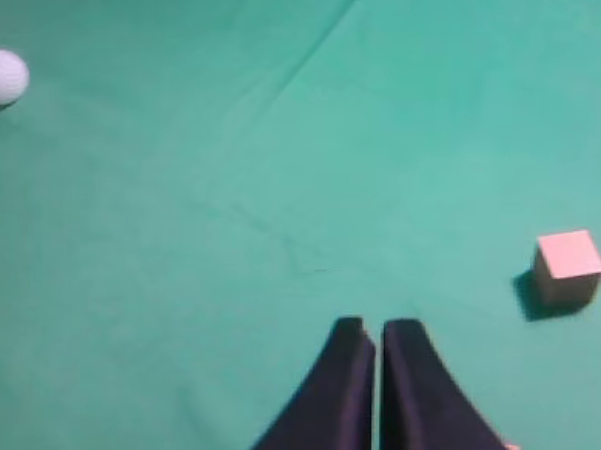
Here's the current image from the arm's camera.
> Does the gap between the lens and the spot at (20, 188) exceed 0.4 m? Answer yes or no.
yes
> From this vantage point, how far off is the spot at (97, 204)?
0.516 m
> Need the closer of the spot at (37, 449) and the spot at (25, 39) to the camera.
the spot at (37, 449)
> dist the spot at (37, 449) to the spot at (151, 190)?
0.175 m
